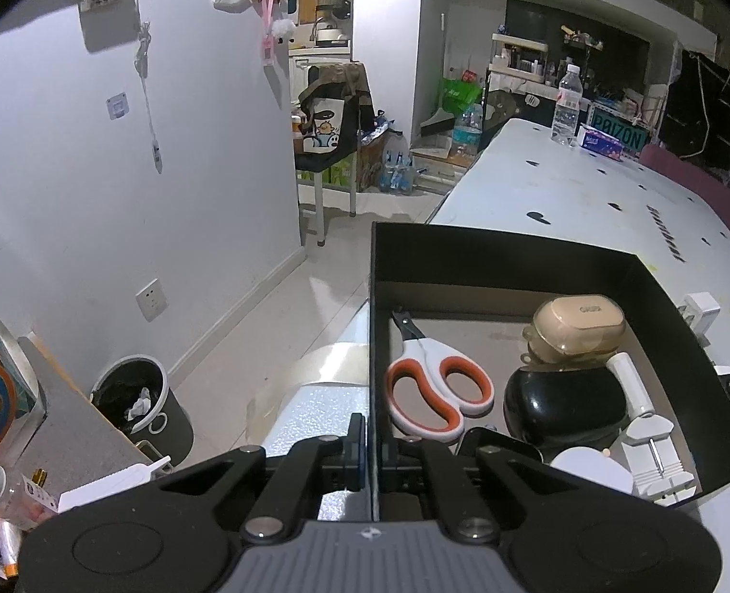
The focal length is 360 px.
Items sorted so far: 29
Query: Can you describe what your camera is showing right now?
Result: I see an open black box on a white table holding scissors and small cases, with my gripper in front and a room with a waste bin and a chair behind.
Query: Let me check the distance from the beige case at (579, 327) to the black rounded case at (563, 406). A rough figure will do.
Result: approximately 6 centimetres
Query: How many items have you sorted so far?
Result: I have sorted 29 items so far.
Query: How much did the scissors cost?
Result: I can't tell from the photo.
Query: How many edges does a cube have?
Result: Twelve edges.
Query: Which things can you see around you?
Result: Scissors, a box, small cases, a waste bin, a chair, a water bottle.
